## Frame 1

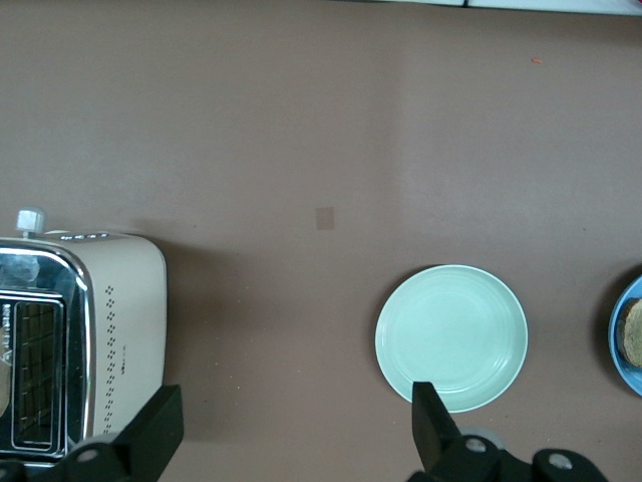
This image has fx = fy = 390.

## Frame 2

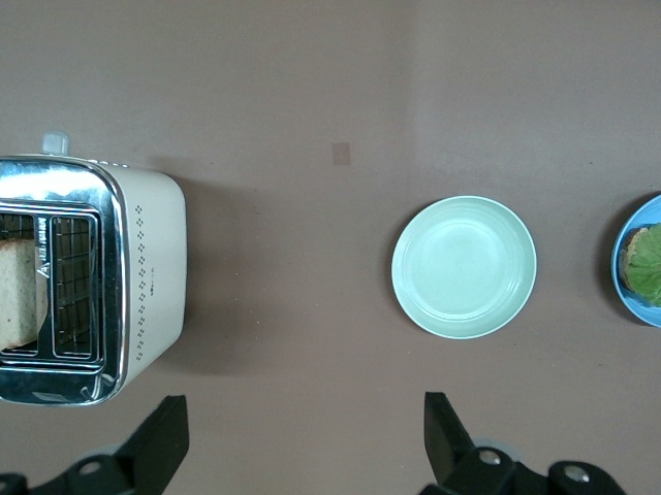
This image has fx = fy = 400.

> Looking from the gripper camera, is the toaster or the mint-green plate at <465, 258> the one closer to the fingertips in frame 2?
the toaster
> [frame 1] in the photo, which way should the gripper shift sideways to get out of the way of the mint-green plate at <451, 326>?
left
